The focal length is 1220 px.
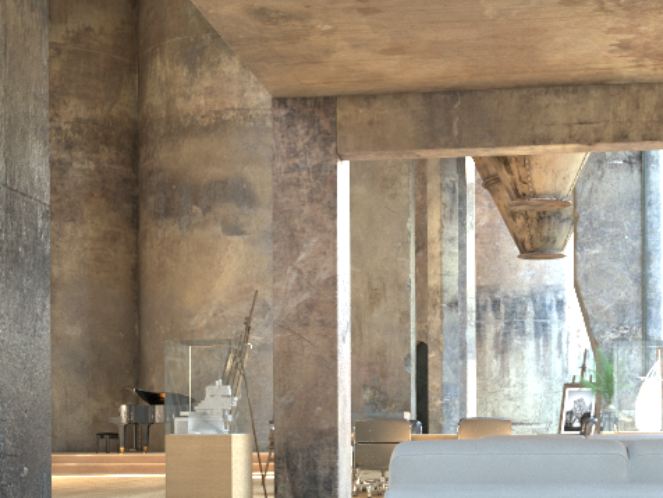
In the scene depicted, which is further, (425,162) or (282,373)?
(425,162)

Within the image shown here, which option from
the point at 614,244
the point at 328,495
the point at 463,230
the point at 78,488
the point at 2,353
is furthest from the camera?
the point at 463,230

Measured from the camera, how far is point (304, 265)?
11535 millimetres

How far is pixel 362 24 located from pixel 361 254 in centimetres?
901

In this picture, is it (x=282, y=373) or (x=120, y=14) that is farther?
(x=120, y=14)

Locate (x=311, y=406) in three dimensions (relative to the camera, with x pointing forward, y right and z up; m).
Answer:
(11.33, -0.19, -1.46)

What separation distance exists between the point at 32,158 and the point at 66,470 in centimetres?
1913

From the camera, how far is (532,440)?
267 centimetres

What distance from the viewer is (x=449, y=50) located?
10355 mm

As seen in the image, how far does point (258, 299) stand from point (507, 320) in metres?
5.15

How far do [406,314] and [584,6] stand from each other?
9.47m

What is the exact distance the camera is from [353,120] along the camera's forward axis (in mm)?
11643

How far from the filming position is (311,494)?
1121 centimetres

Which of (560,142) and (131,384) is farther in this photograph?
(131,384)

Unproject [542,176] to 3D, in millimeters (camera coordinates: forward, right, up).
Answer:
(15608, 2662, 898)

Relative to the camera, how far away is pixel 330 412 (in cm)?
1129

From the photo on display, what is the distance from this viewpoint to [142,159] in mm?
27539

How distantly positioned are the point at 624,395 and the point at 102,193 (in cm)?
3700

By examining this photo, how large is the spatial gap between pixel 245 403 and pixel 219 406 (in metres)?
10.8

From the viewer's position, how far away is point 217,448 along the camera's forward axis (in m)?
10.5

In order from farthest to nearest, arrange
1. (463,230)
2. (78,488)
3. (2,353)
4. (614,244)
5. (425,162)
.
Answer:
(425,162), (463,230), (614,244), (78,488), (2,353)

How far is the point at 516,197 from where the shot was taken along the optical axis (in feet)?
52.1

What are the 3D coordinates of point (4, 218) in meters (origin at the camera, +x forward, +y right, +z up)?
(4.57, -1.18, 0.10)
